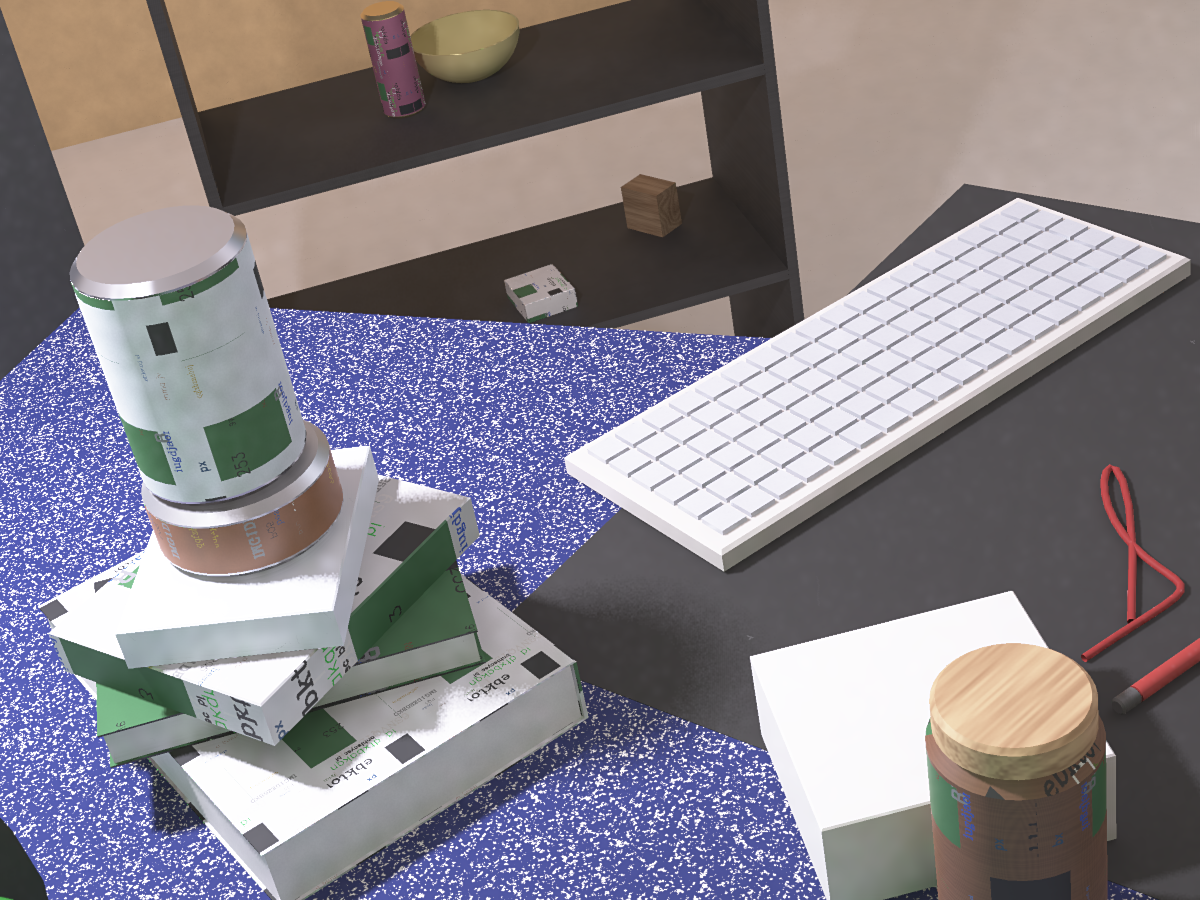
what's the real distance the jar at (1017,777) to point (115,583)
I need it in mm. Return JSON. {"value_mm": 437}
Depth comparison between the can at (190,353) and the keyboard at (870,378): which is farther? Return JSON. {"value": "keyboard"}
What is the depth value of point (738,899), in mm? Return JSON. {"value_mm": 757}
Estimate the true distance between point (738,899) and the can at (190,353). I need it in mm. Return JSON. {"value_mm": 312}
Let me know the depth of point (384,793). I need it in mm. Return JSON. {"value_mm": 803}
